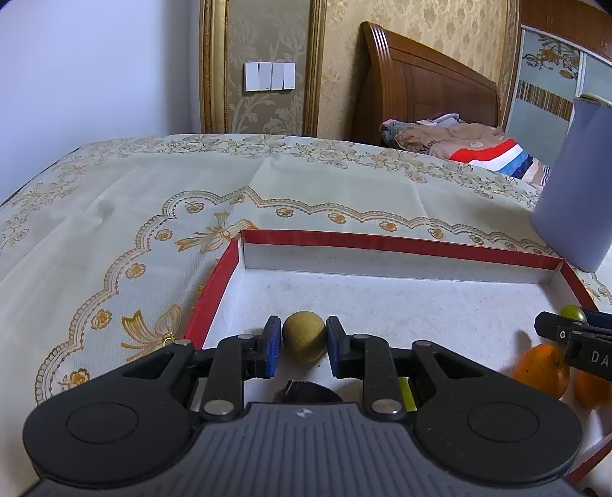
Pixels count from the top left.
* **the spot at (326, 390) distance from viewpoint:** 11.5cm
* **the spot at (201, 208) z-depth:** 28.4cm
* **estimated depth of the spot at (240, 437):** 5.0cm
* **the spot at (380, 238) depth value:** 20.2cm
